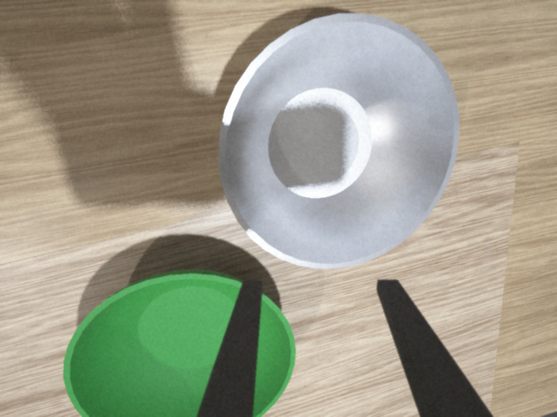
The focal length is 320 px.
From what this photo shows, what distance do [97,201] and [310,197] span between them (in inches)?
4.66

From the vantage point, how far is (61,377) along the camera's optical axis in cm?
20.2

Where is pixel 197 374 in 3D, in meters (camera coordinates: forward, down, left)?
(0.215, 0.113, 0.055)

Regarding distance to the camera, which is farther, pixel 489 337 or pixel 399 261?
pixel 489 337

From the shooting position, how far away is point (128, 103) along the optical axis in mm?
158

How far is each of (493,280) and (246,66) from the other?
24.3 centimetres

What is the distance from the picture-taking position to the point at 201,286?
7.68 inches

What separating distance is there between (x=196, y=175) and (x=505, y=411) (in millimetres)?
376

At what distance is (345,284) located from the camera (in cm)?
22.2

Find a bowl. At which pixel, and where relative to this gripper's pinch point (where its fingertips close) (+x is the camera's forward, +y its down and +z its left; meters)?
(338, 141), offset (0.083, -0.062, -0.022)

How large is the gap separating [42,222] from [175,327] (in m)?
0.097

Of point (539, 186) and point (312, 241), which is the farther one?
point (539, 186)

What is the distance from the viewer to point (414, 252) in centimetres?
22.5

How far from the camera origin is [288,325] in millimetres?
178

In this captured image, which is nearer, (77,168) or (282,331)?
(77,168)

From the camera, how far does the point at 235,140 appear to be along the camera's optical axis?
0.147 meters

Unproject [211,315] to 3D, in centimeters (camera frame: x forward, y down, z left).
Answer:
(20.4, 6.9, 4.4)

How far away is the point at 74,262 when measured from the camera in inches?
7.06
